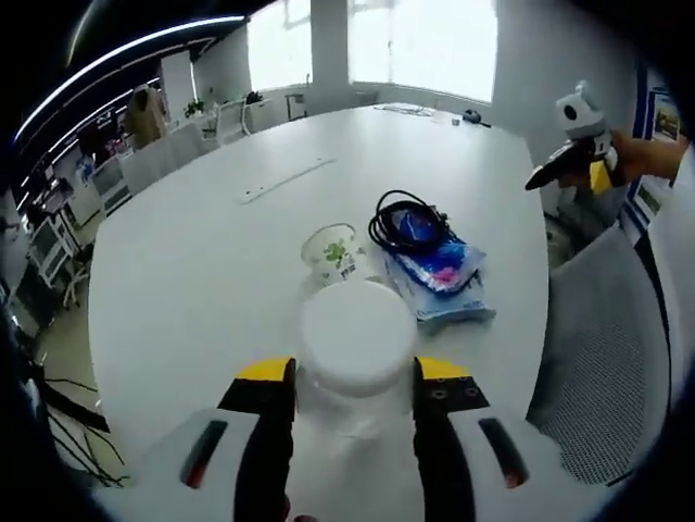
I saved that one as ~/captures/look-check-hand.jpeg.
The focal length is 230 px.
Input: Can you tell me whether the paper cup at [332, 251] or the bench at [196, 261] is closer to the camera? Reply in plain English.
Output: For the paper cup at [332, 251] versus the bench at [196, 261], closer to the camera is the paper cup.
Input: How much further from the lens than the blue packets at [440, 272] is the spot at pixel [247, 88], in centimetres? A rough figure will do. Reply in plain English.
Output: The depth gap between the blue packets at [440, 272] and the farther spot at pixel [247, 88] is 301 cm.
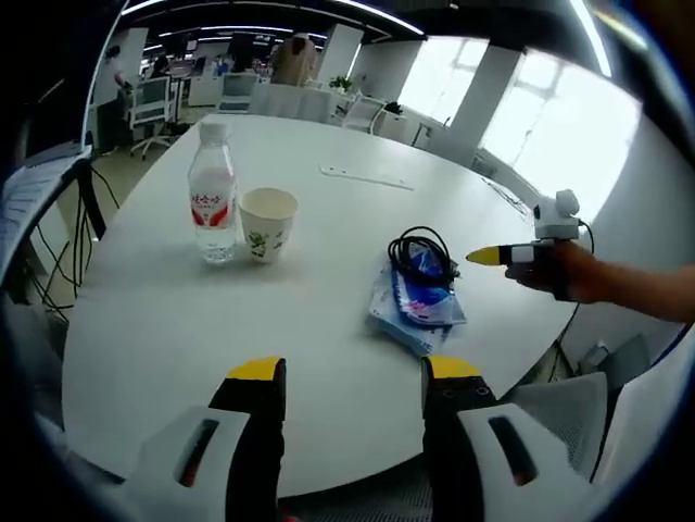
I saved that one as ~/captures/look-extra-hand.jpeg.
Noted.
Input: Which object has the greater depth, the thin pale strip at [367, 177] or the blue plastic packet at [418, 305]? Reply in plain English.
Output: Between the thin pale strip at [367, 177] and the blue plastic packet at [418, 305], the greater distance from the camera belongs to the thin pale strip.
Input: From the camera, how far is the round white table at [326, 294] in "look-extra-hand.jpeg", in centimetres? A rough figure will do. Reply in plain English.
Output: Relative to the camera, the round white table at [326, 294] in "look-extra-hand.jpeg" sits at a depth of 29 cm.
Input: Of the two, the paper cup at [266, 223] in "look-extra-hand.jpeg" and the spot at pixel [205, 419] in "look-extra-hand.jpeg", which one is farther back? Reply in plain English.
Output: Comparing the paper cup at [266, 223] in "look-extra-hand.jpeg" with the spot at pixel [205, 419] in "look-extra-hand.jpeg", the object at greater depth is the paper cup at [266, 223] in "look-extra-hand.jpeg".
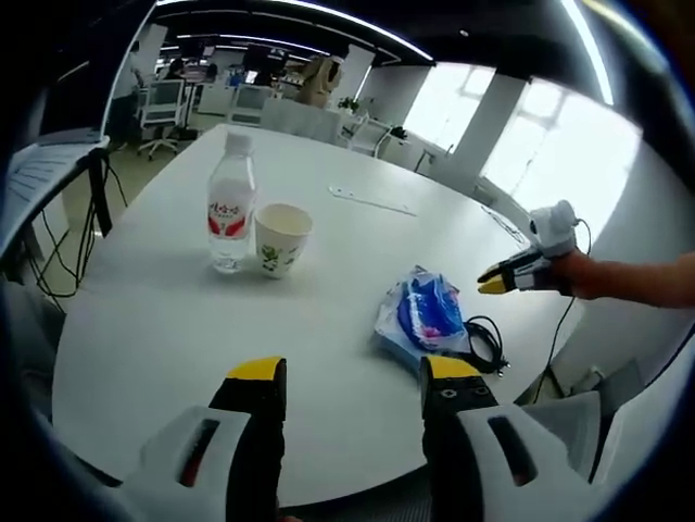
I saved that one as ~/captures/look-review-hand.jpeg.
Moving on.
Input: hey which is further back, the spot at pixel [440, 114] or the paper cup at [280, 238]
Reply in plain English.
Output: As for the spot at pixel [440, 114] and the paper cup at [280, 238], the farther away is the spot at pixel [440, 114].
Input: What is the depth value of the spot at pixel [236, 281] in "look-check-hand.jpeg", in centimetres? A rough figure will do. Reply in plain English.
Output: The camera is separated from the spot at pixel [236, 281] in "look-check-hand.jpeg" by 29 cm.
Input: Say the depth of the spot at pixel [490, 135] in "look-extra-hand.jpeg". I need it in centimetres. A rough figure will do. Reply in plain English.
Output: In camera coordinates, the spot at pixel [490, 135] in "look-extra-hand.jpeg" has a depth of 231 cm.
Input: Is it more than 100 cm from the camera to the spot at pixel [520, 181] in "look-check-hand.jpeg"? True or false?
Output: false
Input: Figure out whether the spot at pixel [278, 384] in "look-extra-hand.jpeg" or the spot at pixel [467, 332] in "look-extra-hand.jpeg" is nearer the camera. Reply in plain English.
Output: Of the spot at pixel [278, 384] in "look-extra-hand.jpeg" and the spot at pixel [467, 332] in "look-extra-hand.jpeg", the one nearer the lens is the spot at pixel [278, 384] in "look-extra-hand.jpeg".
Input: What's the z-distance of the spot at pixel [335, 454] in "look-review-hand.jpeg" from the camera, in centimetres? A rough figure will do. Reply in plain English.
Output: In camera coordinates, the spot at pixel [335, 454] in "look-review-hand.jpeg" has a depth of 16 cm.
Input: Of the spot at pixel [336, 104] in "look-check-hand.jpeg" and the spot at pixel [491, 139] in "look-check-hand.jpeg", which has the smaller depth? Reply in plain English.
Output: Out of the spot at pixel [336, 104] in "look-check-hand.jpeg" and the spot at pixel [491, 139] in "look-check-hand.jpeg", closest to the camera is the spot at pixel [491, 139] in "look-check-hand.jpeg".
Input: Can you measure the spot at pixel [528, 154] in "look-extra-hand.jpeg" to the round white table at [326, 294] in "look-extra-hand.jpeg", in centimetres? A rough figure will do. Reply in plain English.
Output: The round white table at [326, 294] in "look-extra-hand.jpeg" lies at a distance from the spot at pixel [528, 154] in "look-extra-hand.jpeg" of about 290 cm.
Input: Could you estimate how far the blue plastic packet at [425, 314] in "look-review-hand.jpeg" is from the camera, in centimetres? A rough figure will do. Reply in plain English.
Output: The blue plastic packet at [425, 314] in "look-review-hand.jpeg" sits 33 cm from the camera.
